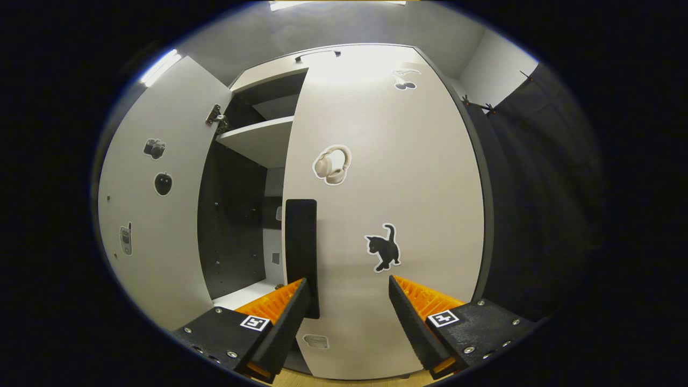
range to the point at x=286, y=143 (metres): 0.40
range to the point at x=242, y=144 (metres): 0.39
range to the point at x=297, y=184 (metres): 0.22
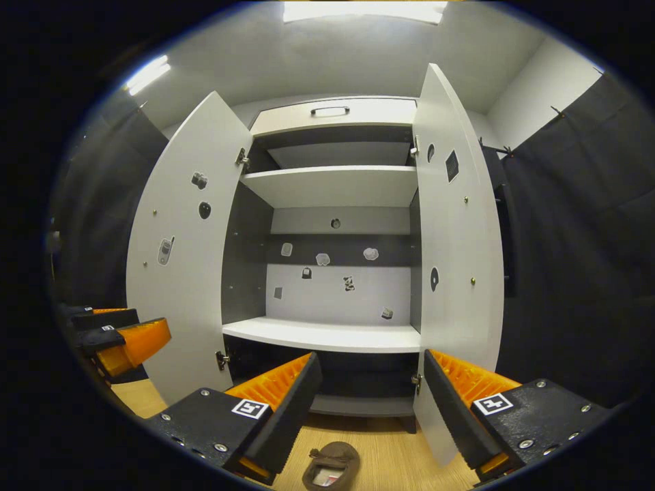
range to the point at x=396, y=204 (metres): 0.74
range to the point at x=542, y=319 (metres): 0.58
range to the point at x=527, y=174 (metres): 0.76
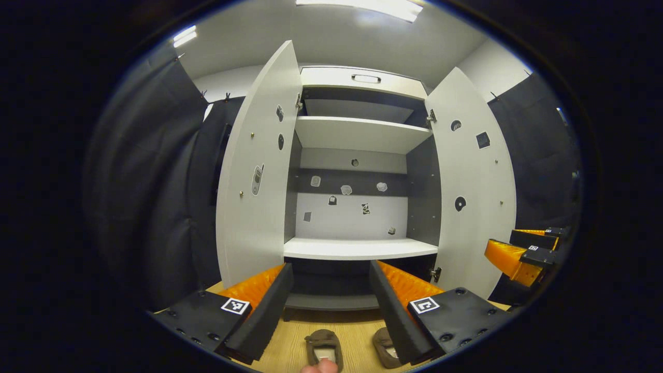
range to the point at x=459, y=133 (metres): 0.34
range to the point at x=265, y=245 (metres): 0.31
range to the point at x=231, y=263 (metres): 0.17
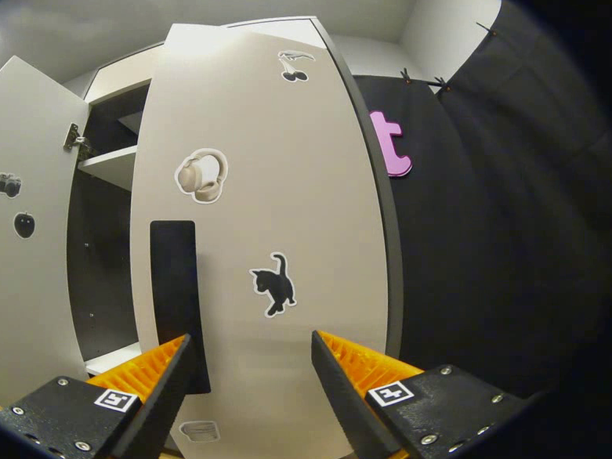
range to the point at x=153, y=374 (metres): 0.09
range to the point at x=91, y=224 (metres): 0.38
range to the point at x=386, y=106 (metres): 0.89
